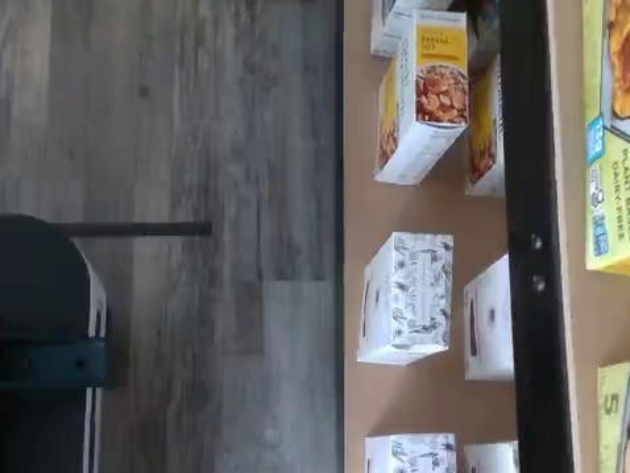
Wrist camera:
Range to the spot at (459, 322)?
The camera is separated from the spot at (459, 322) by 101.5 centimetres.
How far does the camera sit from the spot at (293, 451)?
The spot at (293, 451) is at a depth of 101.1 centimetres.
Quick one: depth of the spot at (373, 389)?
The spot at (373, 389) has a depth from the camera of 97.3 centimetres.
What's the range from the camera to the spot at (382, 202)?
In camera coordinates, the spot at (382, 202) has a depth of 104.0 centimetres.
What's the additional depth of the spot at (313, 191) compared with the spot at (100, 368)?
Taking the spot at (100, 368) as the reference, the spot at (313, 191) is farther away by 44.1 centimetres.
